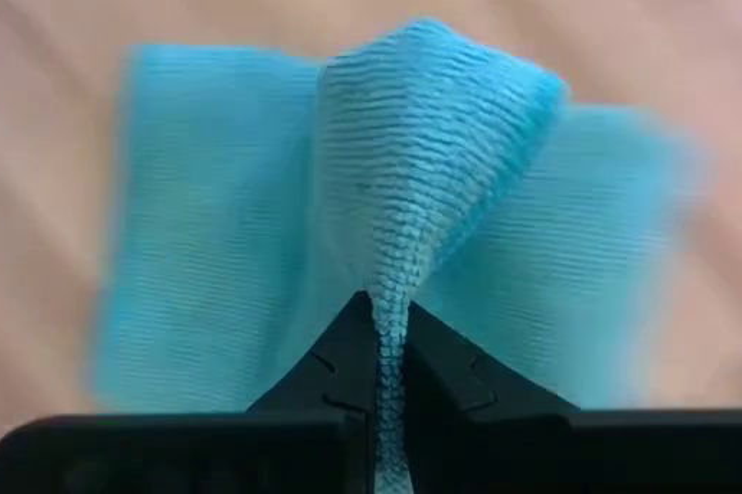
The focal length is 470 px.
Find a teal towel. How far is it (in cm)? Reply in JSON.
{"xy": [396, 172], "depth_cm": 10.3}
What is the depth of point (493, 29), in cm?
15.9
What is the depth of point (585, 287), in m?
0.160
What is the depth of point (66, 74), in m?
0.175
